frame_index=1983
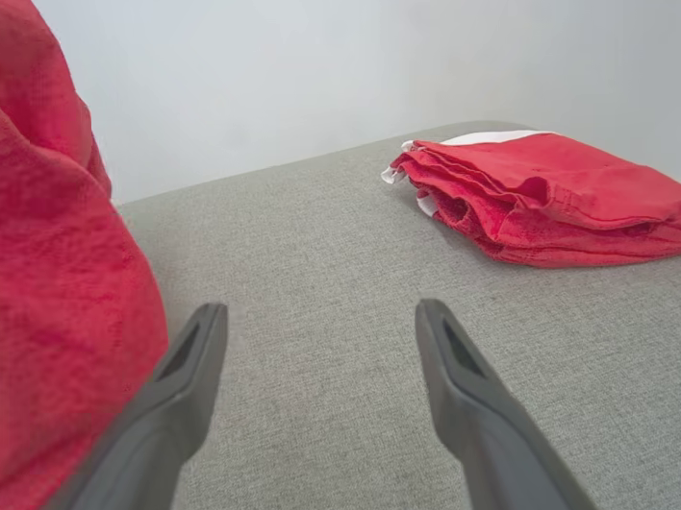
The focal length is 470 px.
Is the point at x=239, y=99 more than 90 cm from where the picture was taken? no
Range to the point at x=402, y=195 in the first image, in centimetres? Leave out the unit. 37
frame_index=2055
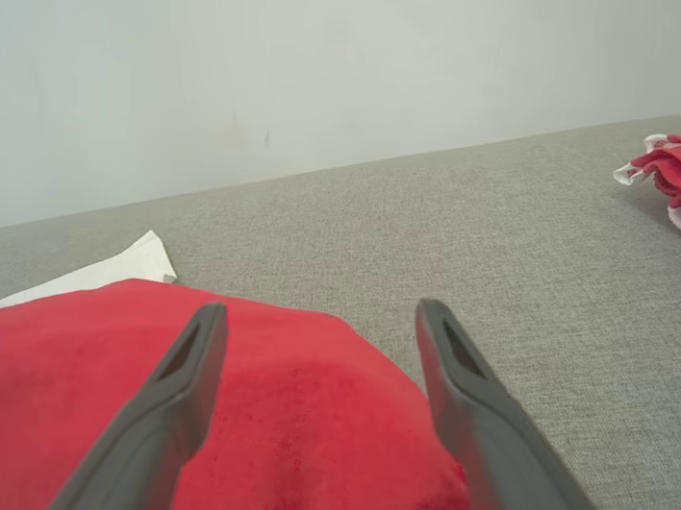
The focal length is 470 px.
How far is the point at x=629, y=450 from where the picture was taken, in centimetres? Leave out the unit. 17
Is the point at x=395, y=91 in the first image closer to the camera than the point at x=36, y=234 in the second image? no
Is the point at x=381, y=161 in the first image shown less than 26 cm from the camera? no
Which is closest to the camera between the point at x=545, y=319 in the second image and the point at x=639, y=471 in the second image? point at x=639, y=471 in the second image
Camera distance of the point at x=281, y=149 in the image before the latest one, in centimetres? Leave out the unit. 66
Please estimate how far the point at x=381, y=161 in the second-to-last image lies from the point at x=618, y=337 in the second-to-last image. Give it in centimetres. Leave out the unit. 27
